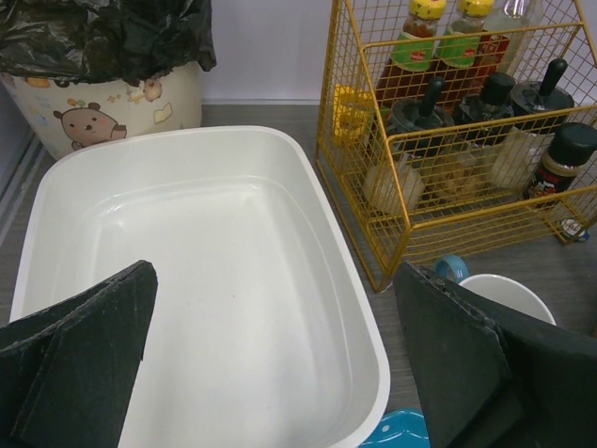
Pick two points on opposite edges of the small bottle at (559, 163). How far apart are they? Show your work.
Real size ≈ 3.8 cm
Edges: (545, 152), (575, 176)
Size in the image = sqrt((575 - 545)^2 + (176 - 152)^2) = 38 px
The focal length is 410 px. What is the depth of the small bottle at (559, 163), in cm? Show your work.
Distance = focal length * real size / size in the image = 410 * 3.8 / 38 = 41.0 cm
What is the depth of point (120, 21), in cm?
34.2
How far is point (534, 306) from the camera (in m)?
0.319
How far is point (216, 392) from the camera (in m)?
0.358
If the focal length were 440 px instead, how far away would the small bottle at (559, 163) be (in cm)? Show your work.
Distance = focal length * real size / size in the image = 440 * 3.8 / 38 = 44.0 cm
